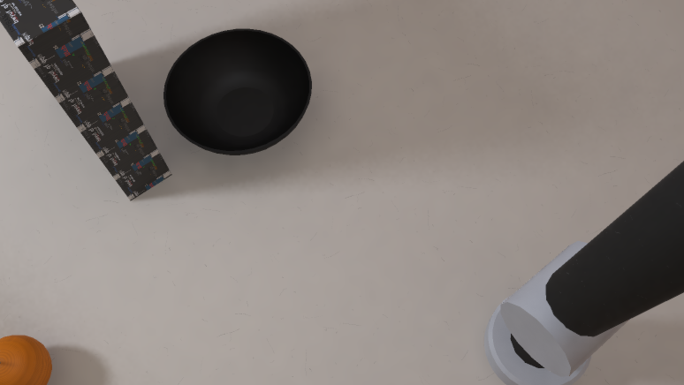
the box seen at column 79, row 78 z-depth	635 mm
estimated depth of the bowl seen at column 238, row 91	892 mm
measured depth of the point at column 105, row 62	640 mm
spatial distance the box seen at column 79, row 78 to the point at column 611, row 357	604 mm
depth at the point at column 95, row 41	614 mm
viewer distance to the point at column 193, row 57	868 mm
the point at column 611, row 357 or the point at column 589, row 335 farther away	the point at column 611, row 357
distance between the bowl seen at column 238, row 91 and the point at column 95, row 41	291 mm
